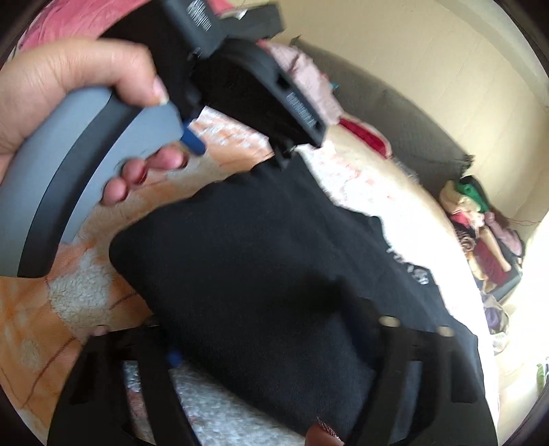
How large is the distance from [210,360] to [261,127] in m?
0.121

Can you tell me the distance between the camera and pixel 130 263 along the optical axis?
0.266ft

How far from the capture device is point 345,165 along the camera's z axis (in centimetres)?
48.2

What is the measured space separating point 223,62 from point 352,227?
6.29 inches

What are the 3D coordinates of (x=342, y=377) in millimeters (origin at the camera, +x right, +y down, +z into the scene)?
(34, 75, 80)

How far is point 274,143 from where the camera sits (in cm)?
13.6

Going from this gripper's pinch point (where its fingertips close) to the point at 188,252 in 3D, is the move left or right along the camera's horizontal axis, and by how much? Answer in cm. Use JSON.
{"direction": "left", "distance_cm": 4.2}

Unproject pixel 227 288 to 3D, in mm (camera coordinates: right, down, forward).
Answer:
(-21, 29, 94)

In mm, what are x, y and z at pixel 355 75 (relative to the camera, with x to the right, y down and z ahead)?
(768, -1390, 1486)

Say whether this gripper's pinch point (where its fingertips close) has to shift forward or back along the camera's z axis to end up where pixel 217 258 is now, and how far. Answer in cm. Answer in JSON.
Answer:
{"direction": "back", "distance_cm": 2.7}

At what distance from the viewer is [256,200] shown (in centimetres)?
14.8

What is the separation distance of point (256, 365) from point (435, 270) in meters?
0.403

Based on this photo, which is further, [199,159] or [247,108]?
[199,159]

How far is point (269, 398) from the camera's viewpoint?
0.067m

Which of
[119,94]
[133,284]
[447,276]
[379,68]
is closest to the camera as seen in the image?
[119,94]

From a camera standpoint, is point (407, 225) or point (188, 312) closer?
point (188, 312)

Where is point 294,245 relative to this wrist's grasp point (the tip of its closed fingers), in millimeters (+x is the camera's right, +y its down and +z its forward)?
(13, -24, 4)

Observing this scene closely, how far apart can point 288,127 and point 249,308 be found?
0.094 m

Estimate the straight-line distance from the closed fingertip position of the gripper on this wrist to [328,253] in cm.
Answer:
4.4

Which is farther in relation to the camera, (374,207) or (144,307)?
(374,207)

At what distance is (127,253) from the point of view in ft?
0.269

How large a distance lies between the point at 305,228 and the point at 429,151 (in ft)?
6.356

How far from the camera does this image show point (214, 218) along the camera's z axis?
0.119m

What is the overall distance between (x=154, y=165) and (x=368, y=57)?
7.743 feet

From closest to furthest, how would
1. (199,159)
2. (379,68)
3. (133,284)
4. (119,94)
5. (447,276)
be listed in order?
1. (119,94)
2. (133,284)
3. (199,159)
4. (447,276)
5. (379,68)

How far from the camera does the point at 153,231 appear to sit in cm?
9.3

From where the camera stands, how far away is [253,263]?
0.360ft
